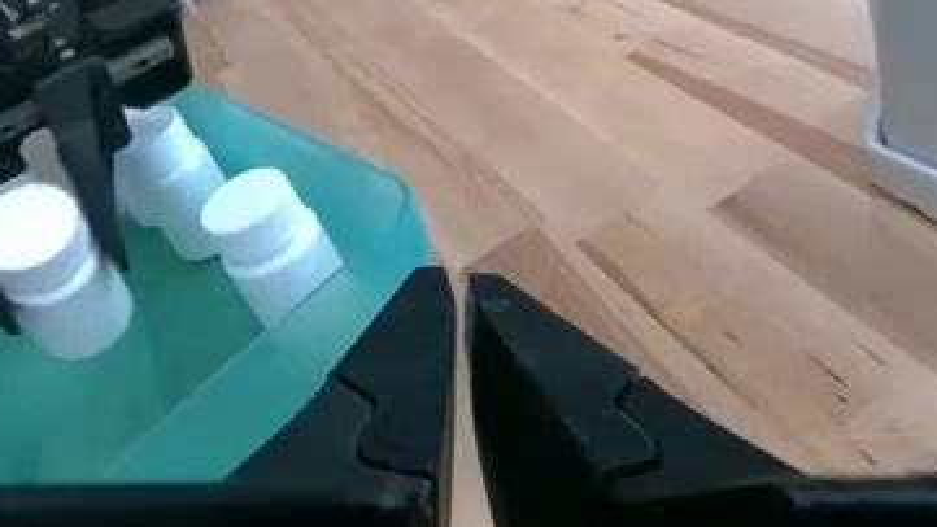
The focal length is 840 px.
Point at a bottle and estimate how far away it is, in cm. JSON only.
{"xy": [260, 224], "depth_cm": 29.5}
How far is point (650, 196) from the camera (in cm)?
33.5
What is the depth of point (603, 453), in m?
0.06
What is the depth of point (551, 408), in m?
0.07
